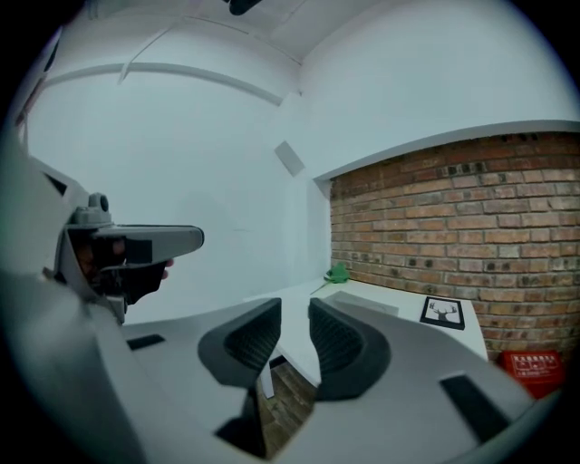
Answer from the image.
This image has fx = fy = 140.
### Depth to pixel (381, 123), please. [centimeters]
Around 48.3 centimeters

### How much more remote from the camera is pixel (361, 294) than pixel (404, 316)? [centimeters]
Around 23.9 centimeters

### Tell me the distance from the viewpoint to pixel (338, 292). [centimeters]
Around 51.7 centimeters

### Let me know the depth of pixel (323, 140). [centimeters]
Around 78.4 centimeters

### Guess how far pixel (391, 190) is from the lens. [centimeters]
Around 61.3 centimeters

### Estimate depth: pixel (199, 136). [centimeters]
Around 60.3 centimeters

